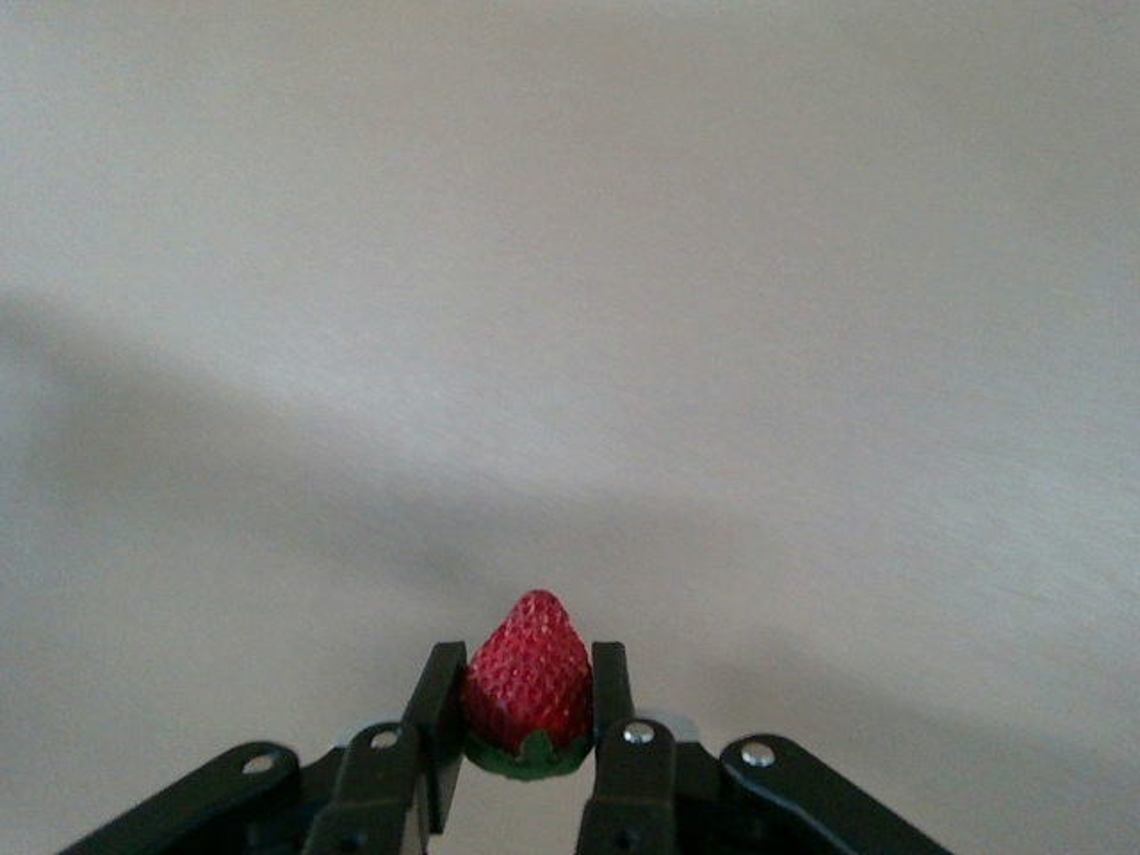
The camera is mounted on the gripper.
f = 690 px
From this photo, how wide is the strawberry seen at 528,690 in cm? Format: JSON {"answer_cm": 2.6}
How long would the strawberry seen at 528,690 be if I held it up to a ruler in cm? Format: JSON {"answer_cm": 3.7}
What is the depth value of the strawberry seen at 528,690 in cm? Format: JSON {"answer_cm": 13.5}
